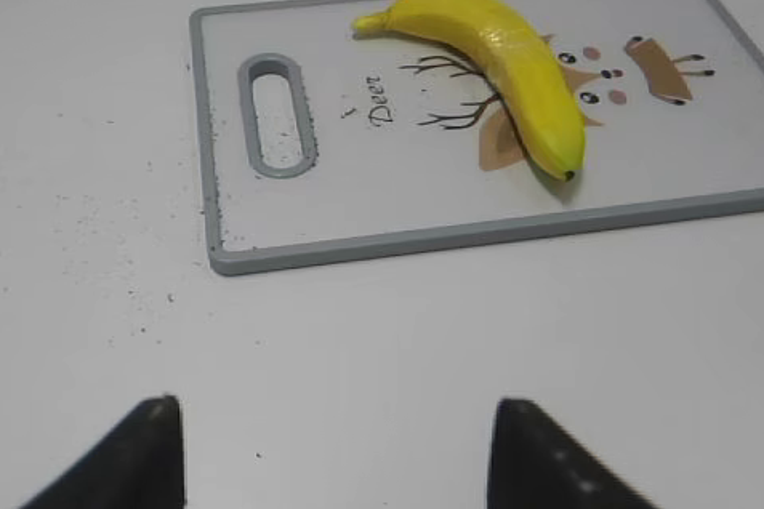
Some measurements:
The gap between the jaw tips and the board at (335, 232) is about 30.3 cm.
